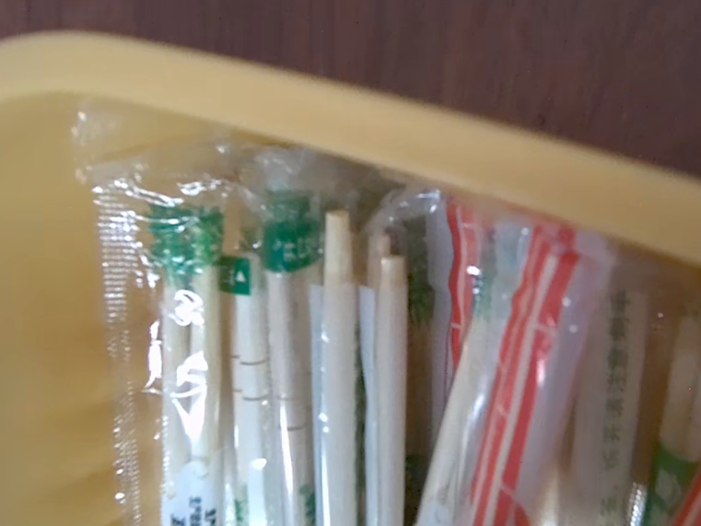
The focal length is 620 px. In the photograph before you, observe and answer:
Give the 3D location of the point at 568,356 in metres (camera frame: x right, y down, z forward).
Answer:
(0.032, 0.013, 0.087)

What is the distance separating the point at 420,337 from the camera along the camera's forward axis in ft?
0.349

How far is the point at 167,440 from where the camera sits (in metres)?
0.124

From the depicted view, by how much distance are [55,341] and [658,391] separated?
0.349 feet

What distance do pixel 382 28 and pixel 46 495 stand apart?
0.105 meters

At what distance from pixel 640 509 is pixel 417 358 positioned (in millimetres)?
46

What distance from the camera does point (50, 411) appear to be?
4.94 inches

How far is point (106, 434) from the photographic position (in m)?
0.139

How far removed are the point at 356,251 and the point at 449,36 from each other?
0.136 ft

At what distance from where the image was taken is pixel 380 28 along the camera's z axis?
0.119m

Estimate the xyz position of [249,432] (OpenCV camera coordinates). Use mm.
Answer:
(-17, 29, 116)

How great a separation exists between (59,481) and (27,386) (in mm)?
23

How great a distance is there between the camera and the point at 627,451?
0.312 ft

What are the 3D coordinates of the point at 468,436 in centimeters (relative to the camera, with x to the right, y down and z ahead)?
(1.9, 2.6, 9.5)

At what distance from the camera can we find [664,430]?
0.097m

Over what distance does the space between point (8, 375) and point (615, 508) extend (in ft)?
0.343

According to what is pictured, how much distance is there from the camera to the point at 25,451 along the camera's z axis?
123 mm

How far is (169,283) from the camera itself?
11.6 centimetres
